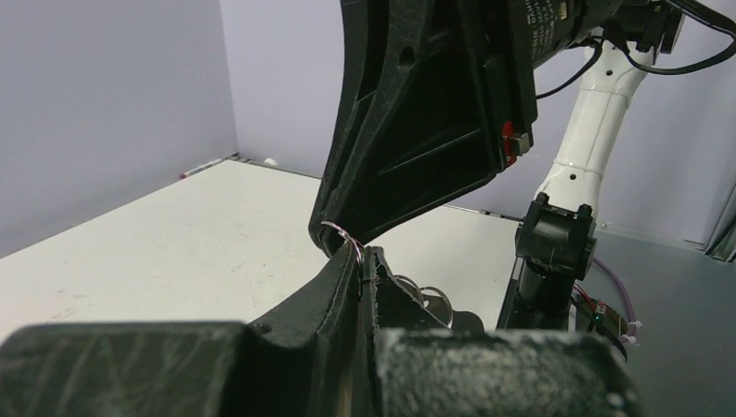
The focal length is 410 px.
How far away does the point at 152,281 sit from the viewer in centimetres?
57.0

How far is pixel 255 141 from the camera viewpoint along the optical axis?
1.040 meters

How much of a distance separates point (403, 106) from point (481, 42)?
38 mm

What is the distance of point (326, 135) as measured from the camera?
0.933 meters

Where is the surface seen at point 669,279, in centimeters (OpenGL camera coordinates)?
(44.8, -10.6, -58.6)

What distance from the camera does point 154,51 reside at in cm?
79.8

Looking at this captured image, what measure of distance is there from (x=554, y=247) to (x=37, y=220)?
2.637ft

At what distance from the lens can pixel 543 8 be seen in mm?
163

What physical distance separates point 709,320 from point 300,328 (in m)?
0.640

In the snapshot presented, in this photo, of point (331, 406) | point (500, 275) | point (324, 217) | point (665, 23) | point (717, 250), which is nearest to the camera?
point (331, 406)

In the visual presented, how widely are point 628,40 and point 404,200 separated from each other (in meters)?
0.400

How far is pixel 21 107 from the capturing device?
0.626 meters

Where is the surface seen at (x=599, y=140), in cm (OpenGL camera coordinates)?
(25.3, 7.4, -43.3)

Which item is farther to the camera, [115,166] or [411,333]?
[115,166]

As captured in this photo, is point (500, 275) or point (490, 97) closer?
point (490, 97)

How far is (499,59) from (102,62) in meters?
0.789

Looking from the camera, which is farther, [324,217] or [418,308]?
[324,217]

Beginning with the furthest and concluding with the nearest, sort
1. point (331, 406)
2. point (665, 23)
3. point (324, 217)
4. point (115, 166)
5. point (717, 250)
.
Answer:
point (115, 166) > point (717, 250) > point (665, 23) > point (324, 217) > point (331, 406)

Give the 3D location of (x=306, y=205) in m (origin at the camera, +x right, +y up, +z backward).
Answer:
(-0.117, 0.005, -0.784)

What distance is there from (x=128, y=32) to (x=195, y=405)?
89.7 cm

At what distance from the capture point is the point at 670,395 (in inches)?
16.09

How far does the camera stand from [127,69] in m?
0.760

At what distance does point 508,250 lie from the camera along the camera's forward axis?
25.67 inches
